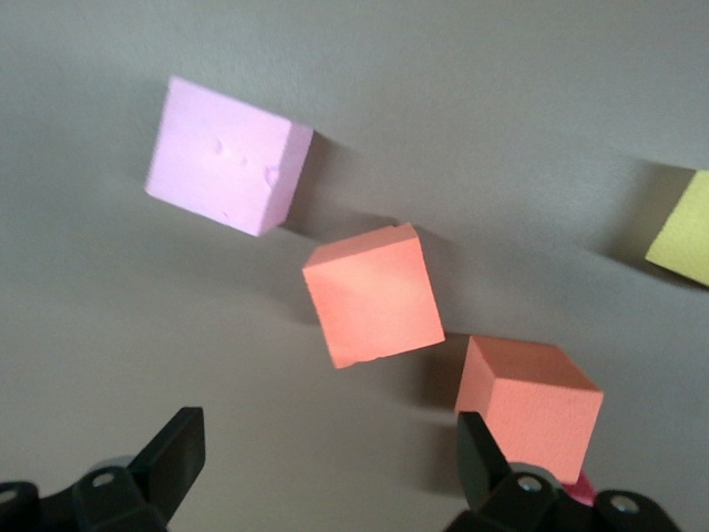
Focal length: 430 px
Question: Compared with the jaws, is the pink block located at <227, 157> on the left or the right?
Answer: Left.

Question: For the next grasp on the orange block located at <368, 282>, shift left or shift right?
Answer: Right.

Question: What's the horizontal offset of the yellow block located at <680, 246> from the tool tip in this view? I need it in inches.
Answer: Right: 7.7 inches.

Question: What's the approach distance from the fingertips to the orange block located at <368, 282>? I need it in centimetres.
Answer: About 6.5 centimetres.

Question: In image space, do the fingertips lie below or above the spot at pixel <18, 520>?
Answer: Above.

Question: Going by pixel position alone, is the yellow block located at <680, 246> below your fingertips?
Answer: No.

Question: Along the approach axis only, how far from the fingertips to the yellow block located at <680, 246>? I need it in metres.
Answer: About 0.088 metres.

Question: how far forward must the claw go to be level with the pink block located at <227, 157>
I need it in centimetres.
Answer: About 5.8 centimetres.

